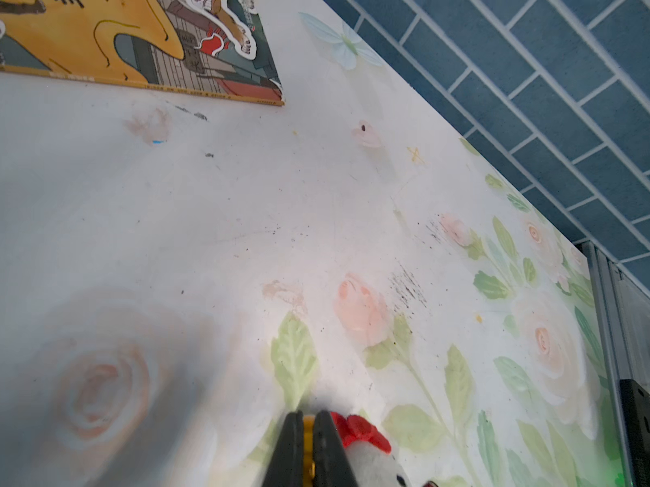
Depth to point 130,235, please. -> 13.5 centimeters
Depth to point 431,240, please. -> 26.1 centimeters
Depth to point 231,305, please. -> 14.7 centimeters
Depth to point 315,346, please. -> 16.1 centimeters
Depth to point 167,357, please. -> 12.2 centimeters
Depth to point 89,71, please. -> 15.3 centimeters
